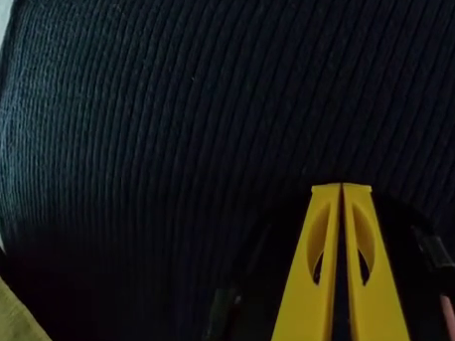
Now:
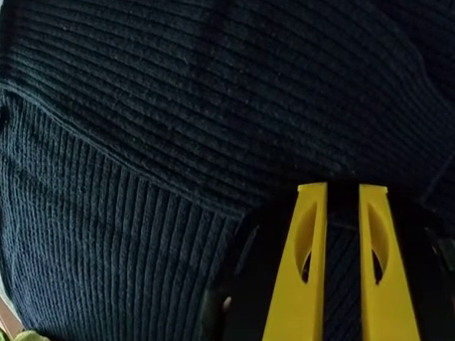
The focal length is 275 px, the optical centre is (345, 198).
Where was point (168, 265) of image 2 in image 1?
[211, 0]
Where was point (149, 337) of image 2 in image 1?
[158, 138]
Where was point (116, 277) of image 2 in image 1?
[134, 50]
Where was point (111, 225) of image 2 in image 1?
out of view
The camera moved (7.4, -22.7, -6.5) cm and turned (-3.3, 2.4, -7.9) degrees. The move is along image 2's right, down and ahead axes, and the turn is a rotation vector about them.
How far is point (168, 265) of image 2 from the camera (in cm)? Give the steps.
Same point in image 1: (211, 0)
Lens distortion: too large to triangulate
Estimated depth ≈ 21.2 cm
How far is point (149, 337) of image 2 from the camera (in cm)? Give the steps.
Same point in image 1: (158, 138)
Lens distortion: too large to triangulate
Estimated depth ≈ 23.5 cm
